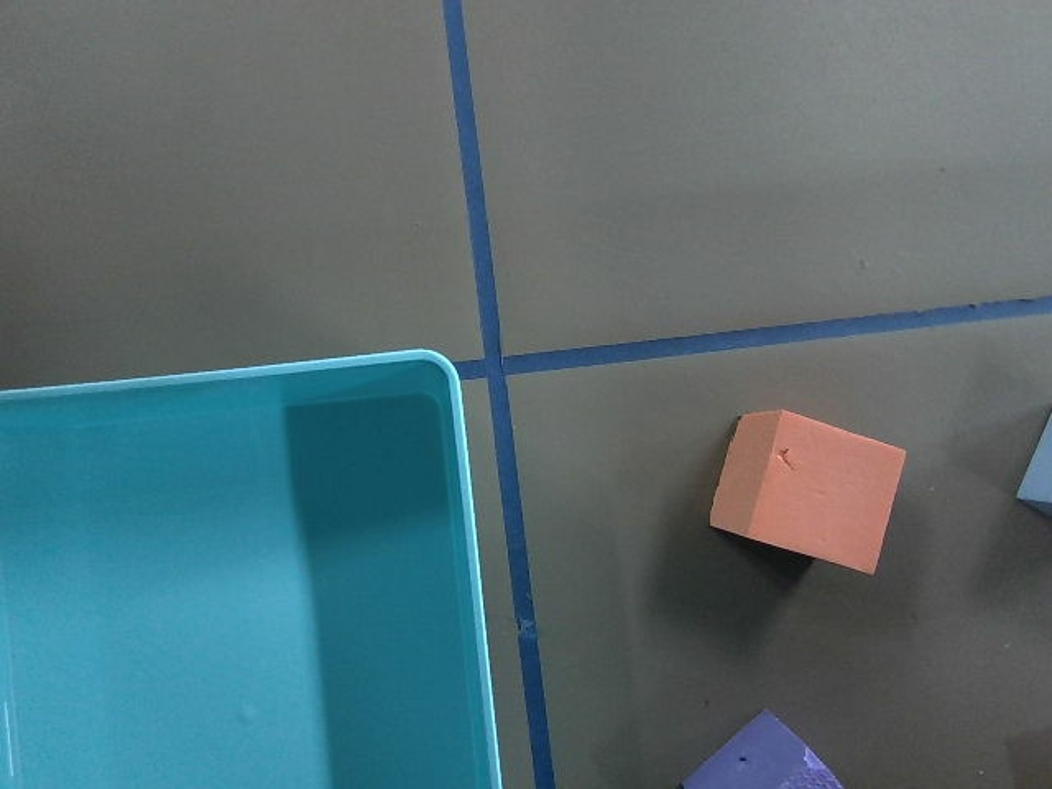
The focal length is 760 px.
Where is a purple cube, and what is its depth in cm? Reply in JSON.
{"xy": [765, 756], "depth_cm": 37.2}
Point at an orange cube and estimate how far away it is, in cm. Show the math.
Position in the image: (809, 485)
Endpoints: (724, 462), (890, 510)
Apparent span = √((890 − 724)² + (510 − 462)²) = 173 px
True span ≈ 8.0 cm
Depth = focal length × true span ÷ apparent span = 760 × 8.0 ÷ 173 = 35.1 cm
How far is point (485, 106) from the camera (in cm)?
40.5
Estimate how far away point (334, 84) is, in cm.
39.8
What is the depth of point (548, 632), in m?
0.395
